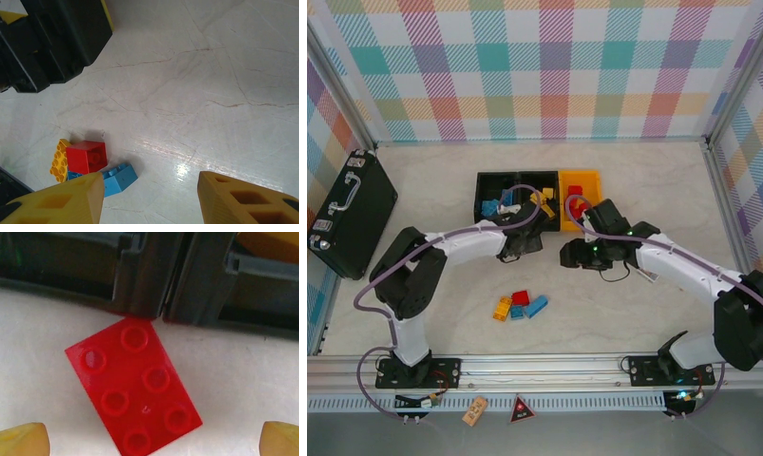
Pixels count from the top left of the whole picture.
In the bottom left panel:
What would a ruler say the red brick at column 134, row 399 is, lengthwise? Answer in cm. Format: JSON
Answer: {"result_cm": 4.7}
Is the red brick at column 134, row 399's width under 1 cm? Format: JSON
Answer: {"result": false}
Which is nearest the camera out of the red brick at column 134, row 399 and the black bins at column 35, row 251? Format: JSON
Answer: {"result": "black bins"}
